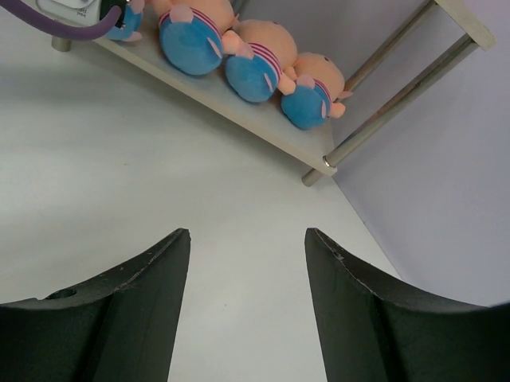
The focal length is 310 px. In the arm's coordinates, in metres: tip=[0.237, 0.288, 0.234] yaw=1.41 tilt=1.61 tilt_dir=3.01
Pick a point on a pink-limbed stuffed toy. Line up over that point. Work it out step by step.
Pink-limbed stuffed toy: at (194, 25)
Where the gripper would land: (117, 350)
Gap right in the image ~ -0.049 m, after correcting for the viewing angle (in raw pixels, the point is right of the landing spot)
Gap up in the image ~ 0.365 m
Image right, in the arm's axes = (cos(yaw), sin(yaw)) = (cos(1.41), sin(1.41)) = (0.160, 0.987)
Image up, in the arm's axes = (-sin(yaw), cos(yaw)) = (-0.987, 0.160)
Move = gap right * image right + gap up * image up = -0.049 * (0.160, 0.987) + 0.365 * (-0.987, 0.160) = (-0.368, 0.010) m
Target = tip + move = (0.237, 0.288) + (-0.368, 0.010) = (-0.131, 0.298) m
Distance to move = sqrt((-0.368)**2 + 0.010**2) = 0.368 m
Already lined up (within 0.02 m)? 0.368 >= 0.02, so no
